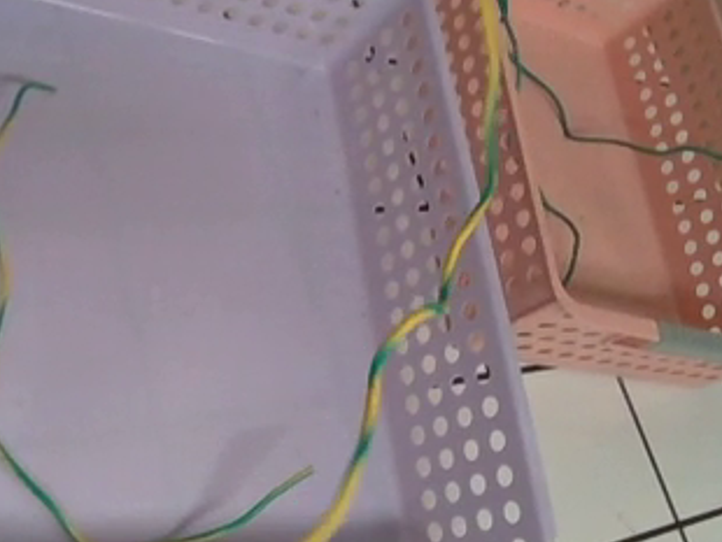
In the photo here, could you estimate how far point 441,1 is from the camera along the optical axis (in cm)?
54.7

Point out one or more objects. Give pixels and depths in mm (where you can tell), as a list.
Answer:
- yellow-green cable [485,19]
- dark green wire [636,147]
- pink basket [688,347]: 474 mm

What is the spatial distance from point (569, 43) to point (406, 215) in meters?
0.28

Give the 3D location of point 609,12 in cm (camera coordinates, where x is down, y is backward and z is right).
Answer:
(-18.2, -68.3, 17.1)

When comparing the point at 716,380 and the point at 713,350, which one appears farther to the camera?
the point at 716,380

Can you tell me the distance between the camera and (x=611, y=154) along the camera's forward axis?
0.65 metres

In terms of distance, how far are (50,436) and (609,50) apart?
51.4cm

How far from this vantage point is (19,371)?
35.2 centimetres

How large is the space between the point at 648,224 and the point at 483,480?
303mm

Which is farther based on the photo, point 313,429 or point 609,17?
point 609,17

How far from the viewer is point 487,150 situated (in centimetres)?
46.6

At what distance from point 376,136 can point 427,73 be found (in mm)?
45

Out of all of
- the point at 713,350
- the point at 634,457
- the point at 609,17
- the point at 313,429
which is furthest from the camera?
the point at 609,17

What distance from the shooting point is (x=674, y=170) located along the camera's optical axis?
2.116 feet

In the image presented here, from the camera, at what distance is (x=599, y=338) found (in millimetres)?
481

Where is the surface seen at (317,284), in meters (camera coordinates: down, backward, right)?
(0.007, -0.460, -0.022)

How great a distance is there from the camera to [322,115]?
511 mm

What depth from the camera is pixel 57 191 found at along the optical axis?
15.56 inches
